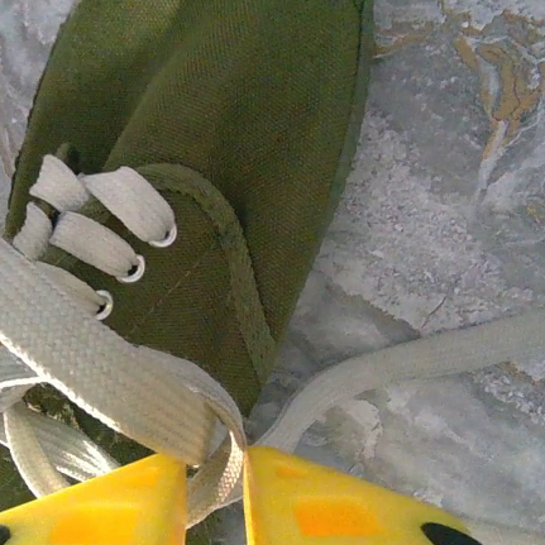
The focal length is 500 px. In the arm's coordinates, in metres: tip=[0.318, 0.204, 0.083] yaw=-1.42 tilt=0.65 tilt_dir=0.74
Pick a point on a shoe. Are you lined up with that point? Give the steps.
Shoe: pixel (223, 122)
Going straight down, the gripper lands at: (216, 473)
Gap right in the image: about -0.005 m
Gap up in the image: about 0.078 m
Image right, in the arm's axes = (cos(yaw), sin(yaw)) = (cos(-1.42), sin(-1.42)) = (0.150, -0.989)
Image up, in the arm's axes = (-sin(yaw), cos(yaw)) = (0.989, 0.150)
Move = gap right * image right + gap up * image up = -0.005 * (0.150, -0.989) + 0.078 * (0.989, 0.150) = (0.076, 0.017) m
Goal = tip + move = (0.318, 0.204) + (0.076, 0.017) = (0.394, 0.221) m
Length of the move = sqrt(0.076^2 + 0.017^2) = 0.078 m
Lined up (within 0.02 m)? 0.078 >= 0.02, so no
